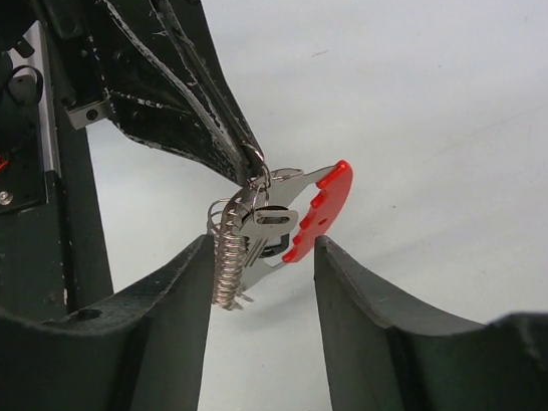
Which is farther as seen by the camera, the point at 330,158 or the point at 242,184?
the point at 330,158

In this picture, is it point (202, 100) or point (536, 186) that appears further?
point (536, 186)

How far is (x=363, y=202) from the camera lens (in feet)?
1.353

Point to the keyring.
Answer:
(272,225)

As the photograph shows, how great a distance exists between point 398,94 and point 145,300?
18.52 inches

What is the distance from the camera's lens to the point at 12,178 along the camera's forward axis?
16.17 inches

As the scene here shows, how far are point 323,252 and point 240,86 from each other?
405mm

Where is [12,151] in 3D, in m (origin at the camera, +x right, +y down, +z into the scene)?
(-0.289, -0.060, 0.424)

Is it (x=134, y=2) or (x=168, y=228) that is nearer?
(x=134, y=2)

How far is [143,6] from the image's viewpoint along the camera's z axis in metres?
0.152

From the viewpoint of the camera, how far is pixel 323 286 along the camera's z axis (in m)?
0.121

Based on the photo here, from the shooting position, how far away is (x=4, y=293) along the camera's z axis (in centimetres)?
35.8

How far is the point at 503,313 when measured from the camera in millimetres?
357

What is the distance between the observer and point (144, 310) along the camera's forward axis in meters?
0.079

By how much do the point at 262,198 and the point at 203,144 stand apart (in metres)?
0.036

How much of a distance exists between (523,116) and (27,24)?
0.514 meters

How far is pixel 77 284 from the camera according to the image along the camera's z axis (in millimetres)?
371

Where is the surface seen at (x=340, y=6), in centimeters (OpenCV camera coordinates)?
(9.8, -29.3, 57.3)
